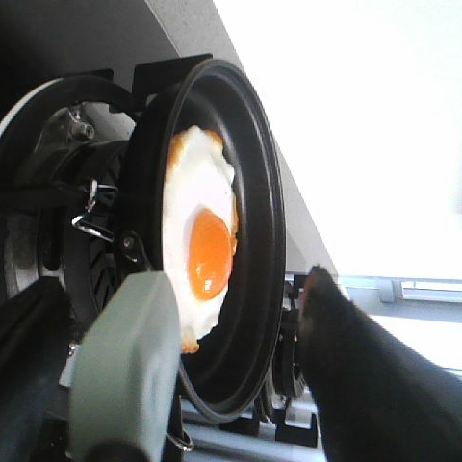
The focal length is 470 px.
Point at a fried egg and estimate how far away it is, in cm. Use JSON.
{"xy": [200, 216], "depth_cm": 22.3}
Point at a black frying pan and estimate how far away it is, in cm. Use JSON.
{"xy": [215, 98], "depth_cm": 24.2}
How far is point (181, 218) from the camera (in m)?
0.208
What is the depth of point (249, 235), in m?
0.299
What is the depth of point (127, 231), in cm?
16.6
